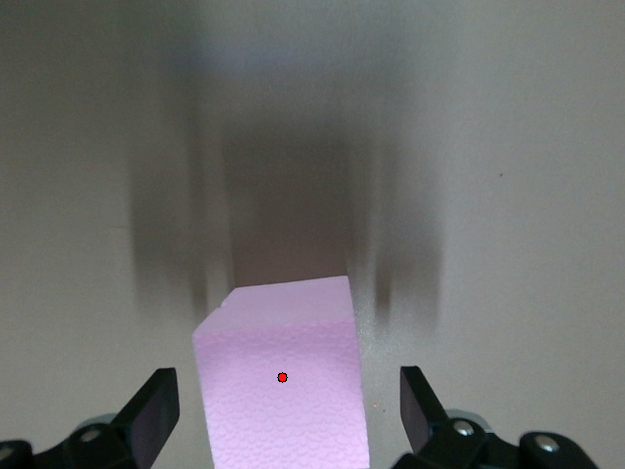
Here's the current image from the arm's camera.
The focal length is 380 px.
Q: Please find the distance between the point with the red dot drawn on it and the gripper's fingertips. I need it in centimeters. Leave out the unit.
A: 3
